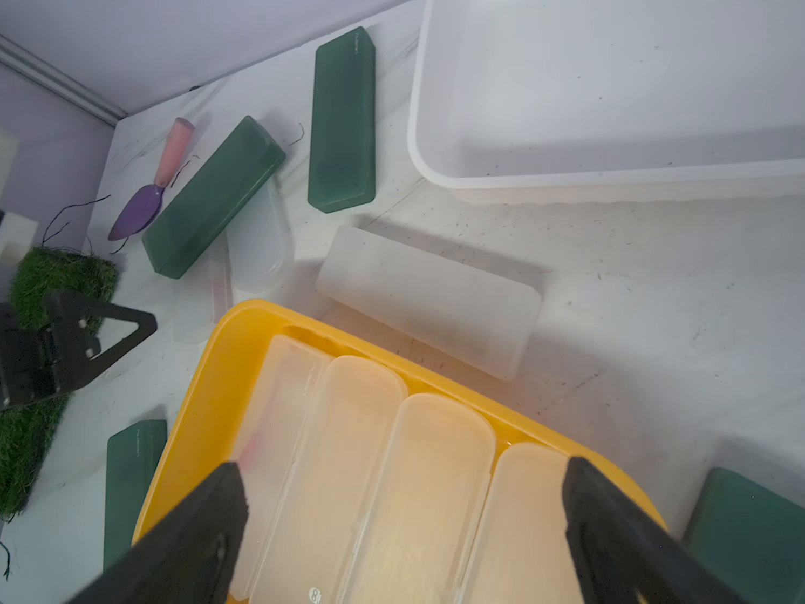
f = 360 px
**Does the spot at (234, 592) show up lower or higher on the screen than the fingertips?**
lower

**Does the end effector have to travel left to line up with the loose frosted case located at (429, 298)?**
no

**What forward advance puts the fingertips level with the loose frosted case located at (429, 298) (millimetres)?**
approximately 193 millimetres

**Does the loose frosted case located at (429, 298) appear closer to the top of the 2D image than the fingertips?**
yes

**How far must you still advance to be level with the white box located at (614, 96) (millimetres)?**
approximately 260 millimetres

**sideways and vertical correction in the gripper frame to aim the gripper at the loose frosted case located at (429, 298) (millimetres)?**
24 millimetres to the right, then 61 millimetres down

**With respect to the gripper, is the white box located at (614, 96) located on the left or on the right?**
right

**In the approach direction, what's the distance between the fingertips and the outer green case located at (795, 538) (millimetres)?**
approximately 46 millimetres

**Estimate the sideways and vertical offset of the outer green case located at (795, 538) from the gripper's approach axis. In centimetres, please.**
19.7 centimetres to the right, then 10.4 centimetres down

